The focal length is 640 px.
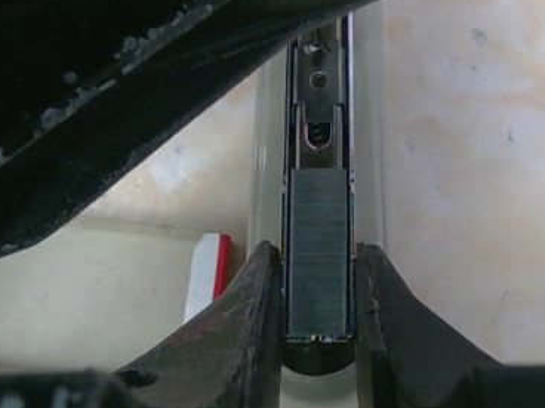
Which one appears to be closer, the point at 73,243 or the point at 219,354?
the point at 219,354

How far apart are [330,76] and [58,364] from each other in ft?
0.33

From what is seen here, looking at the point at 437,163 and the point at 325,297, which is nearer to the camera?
the point at 325,297

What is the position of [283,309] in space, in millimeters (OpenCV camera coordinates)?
(2, 16, 101)

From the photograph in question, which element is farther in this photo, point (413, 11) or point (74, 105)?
point (413, 11)

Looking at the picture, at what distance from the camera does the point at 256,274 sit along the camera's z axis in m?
0.12

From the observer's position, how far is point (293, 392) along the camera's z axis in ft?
0.52

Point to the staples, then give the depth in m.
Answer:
[319, 232], 0.129 m

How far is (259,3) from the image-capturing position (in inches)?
3.03

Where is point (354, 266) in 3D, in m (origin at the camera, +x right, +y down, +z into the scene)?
(0.016, 0.012, 0.125)

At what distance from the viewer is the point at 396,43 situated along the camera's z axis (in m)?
0.17

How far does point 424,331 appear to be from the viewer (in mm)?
89

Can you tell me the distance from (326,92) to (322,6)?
46mm

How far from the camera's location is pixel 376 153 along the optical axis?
167mm

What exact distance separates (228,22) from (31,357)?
0.12 metres

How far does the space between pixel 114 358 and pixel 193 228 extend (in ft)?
0.12

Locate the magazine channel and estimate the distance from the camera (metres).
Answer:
(319, 92), 0.132 metres

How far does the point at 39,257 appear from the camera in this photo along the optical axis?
0.17m

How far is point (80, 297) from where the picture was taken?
0.17 metres
